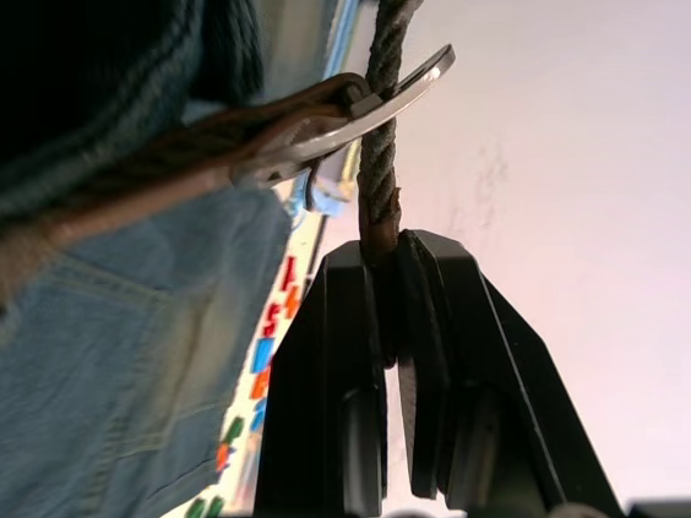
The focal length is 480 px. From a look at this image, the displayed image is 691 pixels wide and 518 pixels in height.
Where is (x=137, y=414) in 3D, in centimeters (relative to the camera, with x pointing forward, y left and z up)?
(27.9, 12.1, -9.0)

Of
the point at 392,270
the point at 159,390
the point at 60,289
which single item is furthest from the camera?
the point at 159,390

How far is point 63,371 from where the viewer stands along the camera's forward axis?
8.29 inches

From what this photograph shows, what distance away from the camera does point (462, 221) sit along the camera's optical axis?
681 mm

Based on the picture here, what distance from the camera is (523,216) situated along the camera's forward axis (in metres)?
0.669

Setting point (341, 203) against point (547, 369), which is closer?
point (547, 369)

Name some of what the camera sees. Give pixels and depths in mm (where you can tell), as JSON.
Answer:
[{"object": "silver buckle", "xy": [353, 125]}, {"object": "belt strap", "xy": [380, 154], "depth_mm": 80}]

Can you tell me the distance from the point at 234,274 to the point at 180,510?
0.702 ft

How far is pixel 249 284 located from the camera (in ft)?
1.308

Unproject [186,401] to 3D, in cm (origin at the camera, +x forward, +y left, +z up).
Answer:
(34.2, 11.3, -10.1)

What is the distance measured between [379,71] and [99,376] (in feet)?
0.723

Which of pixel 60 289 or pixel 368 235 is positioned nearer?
pixel 368 235

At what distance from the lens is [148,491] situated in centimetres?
31.9

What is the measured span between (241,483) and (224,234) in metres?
0.373

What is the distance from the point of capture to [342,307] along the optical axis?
7.2 centimetres

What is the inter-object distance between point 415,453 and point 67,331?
0.626 ft

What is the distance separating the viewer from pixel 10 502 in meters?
0.201

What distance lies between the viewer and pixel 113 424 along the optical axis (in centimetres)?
25.7
